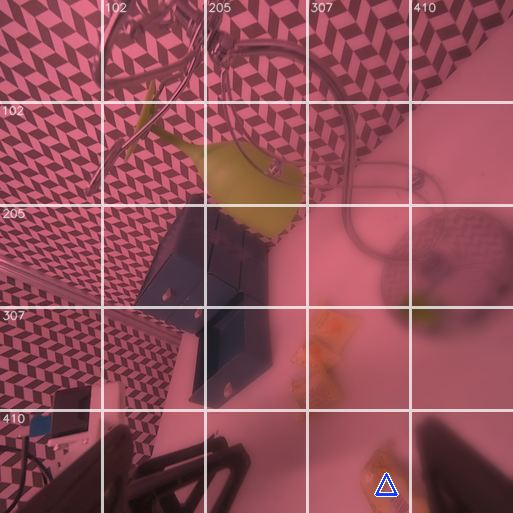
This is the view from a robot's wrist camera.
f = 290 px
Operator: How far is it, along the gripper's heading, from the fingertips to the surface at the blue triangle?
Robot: 0.089 m
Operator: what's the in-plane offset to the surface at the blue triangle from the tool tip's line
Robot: 0.114 m right and 0.191 m down
